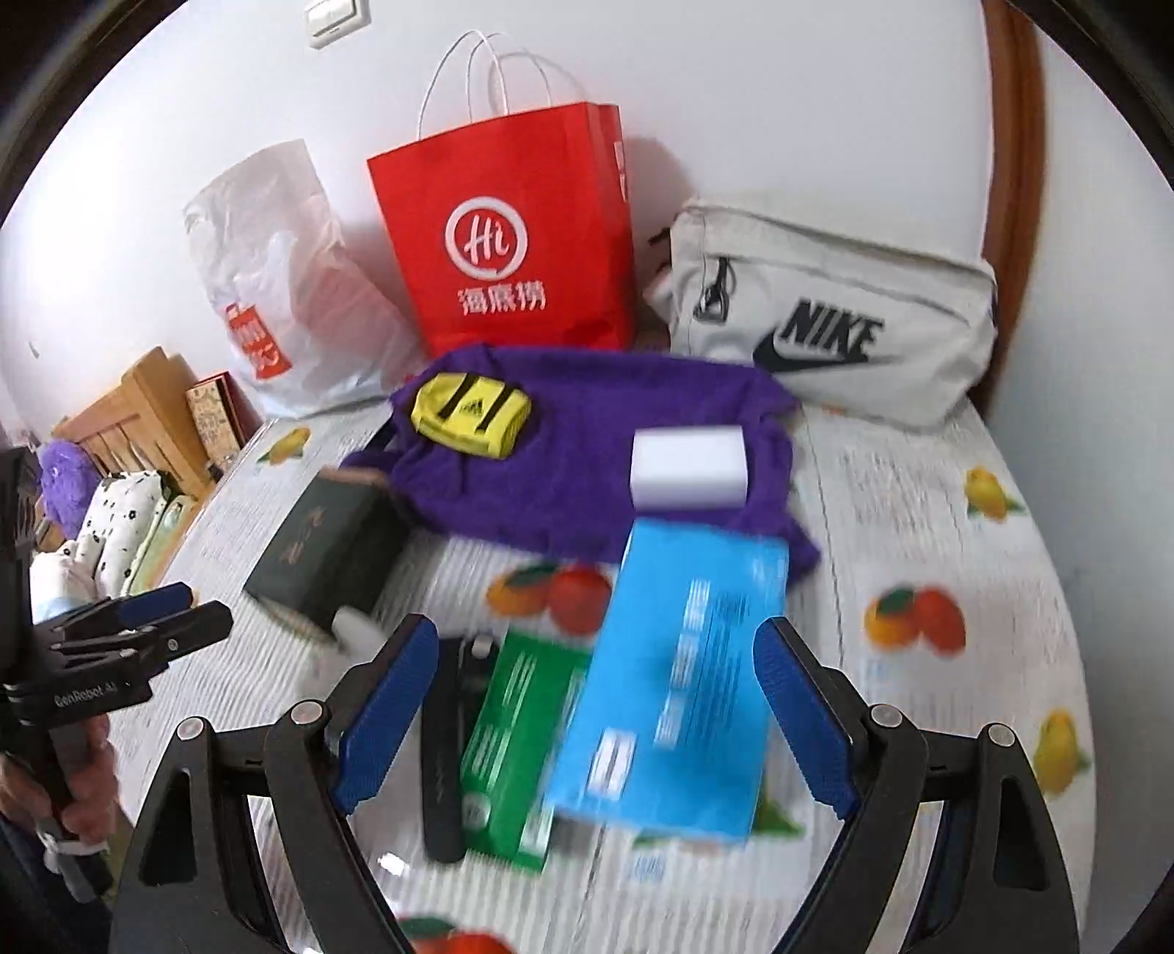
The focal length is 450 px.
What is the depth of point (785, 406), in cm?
34.0
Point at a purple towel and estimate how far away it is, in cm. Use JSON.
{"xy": [556, 498], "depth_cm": 33.3}
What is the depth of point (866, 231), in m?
0.298
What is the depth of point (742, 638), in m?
0.191
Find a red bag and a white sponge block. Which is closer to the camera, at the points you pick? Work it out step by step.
Red bag: pixel (507, 220), depth ≈ 34.6 cm
White sponge block: pixel (682, 468), depth ≈ 30.3 cm
Compare the depths: 30.3 < 34.6
Closer: white sponge block
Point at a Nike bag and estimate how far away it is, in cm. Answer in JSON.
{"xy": [870, 326], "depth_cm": 31.7}
